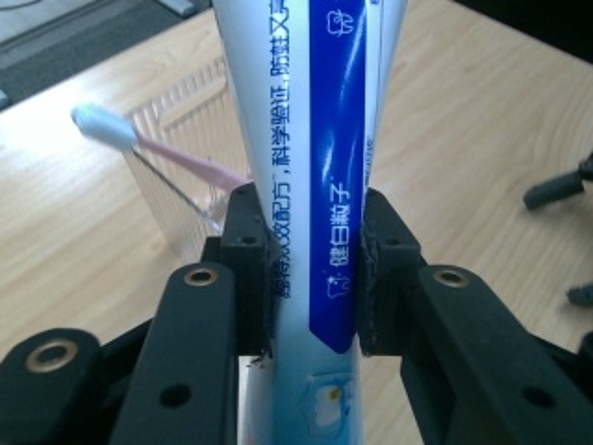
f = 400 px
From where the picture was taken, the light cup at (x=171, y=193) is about 19 centimeters away.
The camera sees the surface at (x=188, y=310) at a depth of 7 centimeters.
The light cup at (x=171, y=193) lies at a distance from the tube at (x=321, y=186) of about 13 centimeters.
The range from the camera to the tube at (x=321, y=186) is 8 centimeters.
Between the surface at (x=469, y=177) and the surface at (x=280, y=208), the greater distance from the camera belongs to the surface at (x=469, y=177).
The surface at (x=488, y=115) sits 40 centimeters from the camera.
